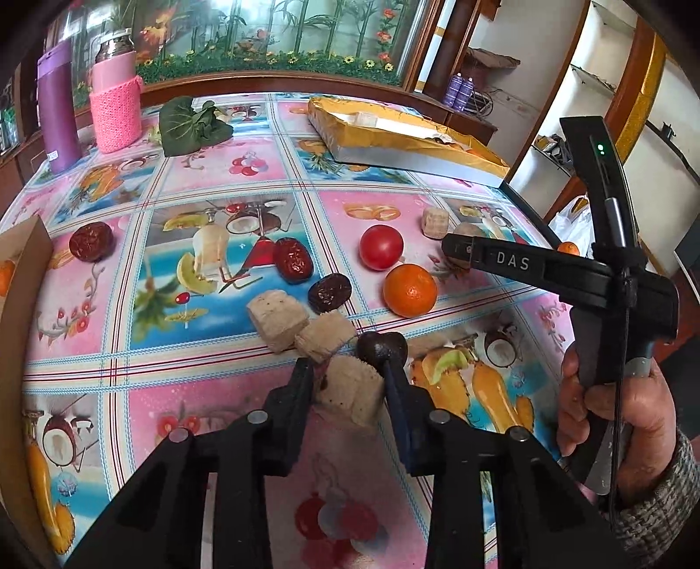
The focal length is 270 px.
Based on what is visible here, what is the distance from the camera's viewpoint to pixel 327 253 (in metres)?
0.185

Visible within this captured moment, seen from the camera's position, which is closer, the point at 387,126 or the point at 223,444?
the point at 223,444

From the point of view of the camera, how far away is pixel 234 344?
0.130m

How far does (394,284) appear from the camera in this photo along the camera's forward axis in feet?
0.509

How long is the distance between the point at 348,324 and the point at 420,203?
0.610ft

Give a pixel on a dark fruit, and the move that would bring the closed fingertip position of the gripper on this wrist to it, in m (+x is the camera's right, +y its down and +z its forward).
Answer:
(383, 346), offset (0.017, -0.010, -0.002)

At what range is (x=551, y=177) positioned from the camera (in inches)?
38.39

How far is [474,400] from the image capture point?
140 mm

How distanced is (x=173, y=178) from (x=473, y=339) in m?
0.298

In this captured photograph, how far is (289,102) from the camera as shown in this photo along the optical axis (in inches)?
14.87

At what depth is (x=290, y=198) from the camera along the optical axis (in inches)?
8.45

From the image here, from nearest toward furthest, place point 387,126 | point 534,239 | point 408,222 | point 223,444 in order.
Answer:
point 223,444 → point 408,222 → point 534,239 → point 387,126

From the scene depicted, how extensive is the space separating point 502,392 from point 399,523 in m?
0.104

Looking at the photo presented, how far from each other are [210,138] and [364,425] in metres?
0.342

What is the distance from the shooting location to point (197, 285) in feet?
0.478

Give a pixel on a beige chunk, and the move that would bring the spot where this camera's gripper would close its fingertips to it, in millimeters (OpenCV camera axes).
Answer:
(350, 394), offset (1, 6, -27)

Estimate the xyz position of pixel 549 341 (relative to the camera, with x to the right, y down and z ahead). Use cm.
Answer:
(17.6, 4.1, 18.5)

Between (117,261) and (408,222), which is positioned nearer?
(117,261)

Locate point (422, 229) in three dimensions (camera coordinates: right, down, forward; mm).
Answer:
(66, -58, 229)

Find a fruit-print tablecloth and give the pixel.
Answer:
[110, 307]
